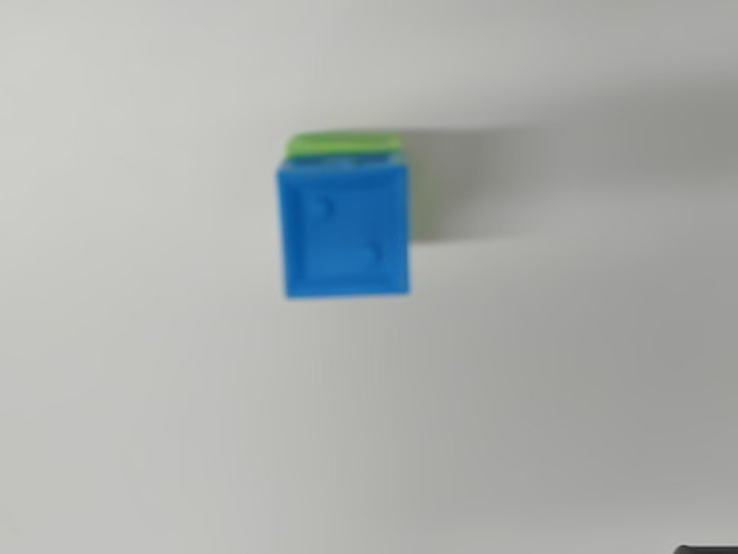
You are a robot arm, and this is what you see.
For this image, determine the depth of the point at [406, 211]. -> 36.0 centimeters
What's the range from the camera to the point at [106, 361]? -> 47.8 centimeters
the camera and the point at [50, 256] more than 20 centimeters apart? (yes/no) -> Yes
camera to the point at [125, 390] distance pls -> 48.3 centimeters
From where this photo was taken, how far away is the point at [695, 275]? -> 47.4 centimeters
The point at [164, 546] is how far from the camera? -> 50.4 centimeters
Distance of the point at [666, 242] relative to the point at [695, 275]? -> 2.5 centimeters
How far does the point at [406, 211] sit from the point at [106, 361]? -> 21.3 centimeters
